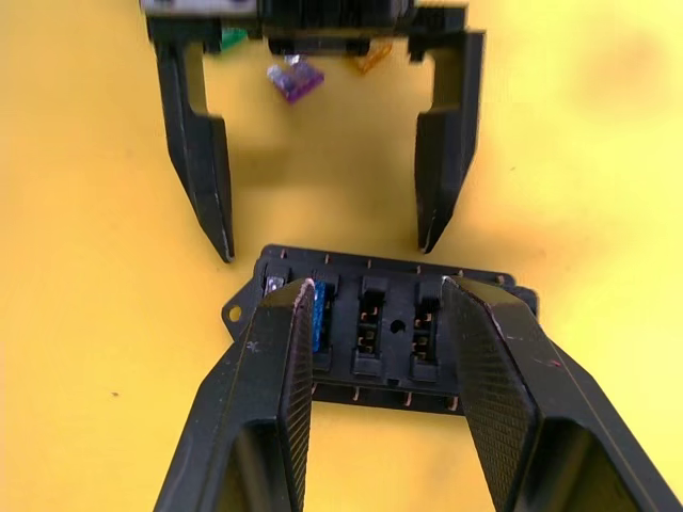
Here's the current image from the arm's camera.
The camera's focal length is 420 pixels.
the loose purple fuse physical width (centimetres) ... 1.8
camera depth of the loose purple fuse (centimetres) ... 17.3
